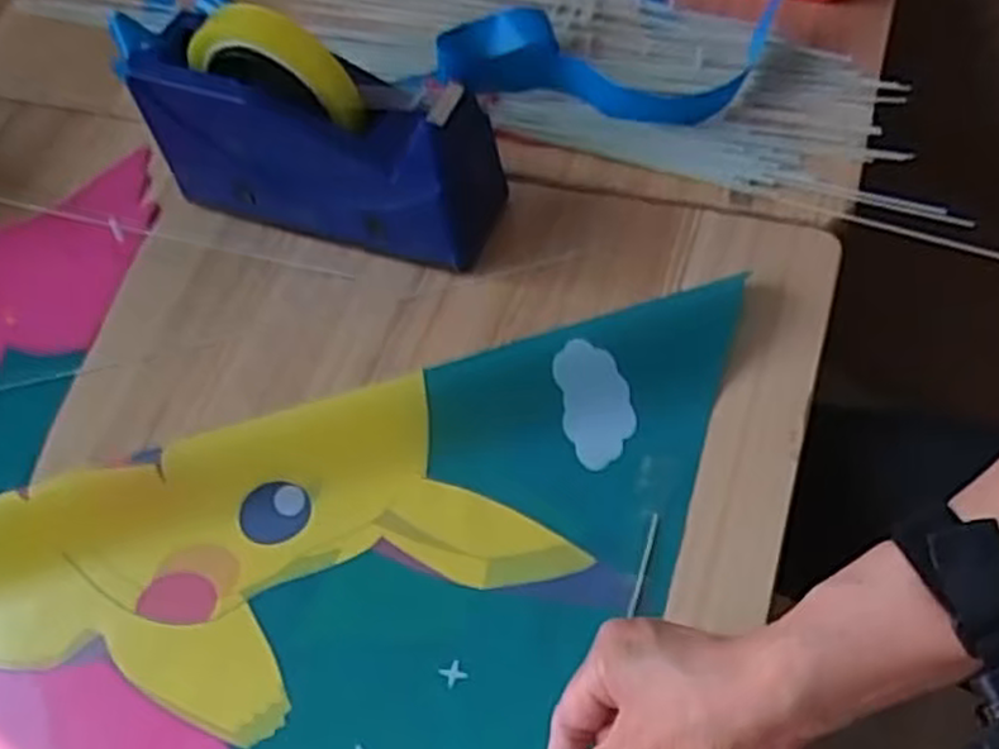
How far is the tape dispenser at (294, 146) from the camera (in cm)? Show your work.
Opposite edges: (125, 83), (508, 196)
Actual size ≈ 23.4 cm
Apparent size = √((508 - 125)² + (196 - 83)²) = 399 px
Focal length ≈ 920 px
Depth = focal length · actual size / apparent size = 920 · 23.4 / 399 = 54.0 cm
